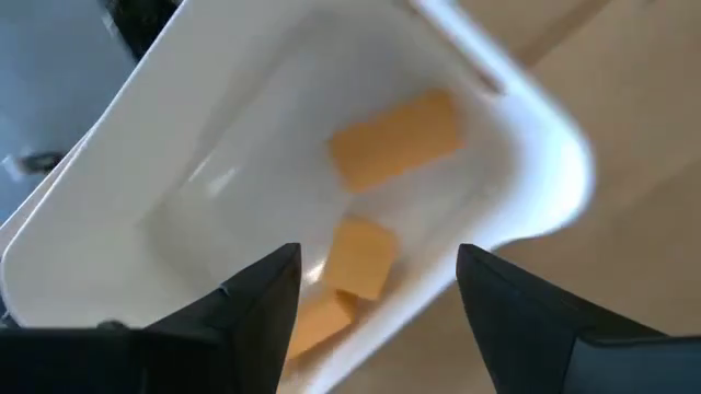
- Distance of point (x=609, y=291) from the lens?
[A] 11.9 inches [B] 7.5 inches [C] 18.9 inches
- B
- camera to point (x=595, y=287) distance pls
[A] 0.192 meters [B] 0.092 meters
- A
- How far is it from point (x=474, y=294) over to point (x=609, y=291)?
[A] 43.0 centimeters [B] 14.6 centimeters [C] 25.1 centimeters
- B
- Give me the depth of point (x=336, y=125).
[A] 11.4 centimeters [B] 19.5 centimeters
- B
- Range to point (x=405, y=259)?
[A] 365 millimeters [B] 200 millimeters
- B
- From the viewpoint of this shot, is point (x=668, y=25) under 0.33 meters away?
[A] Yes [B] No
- A
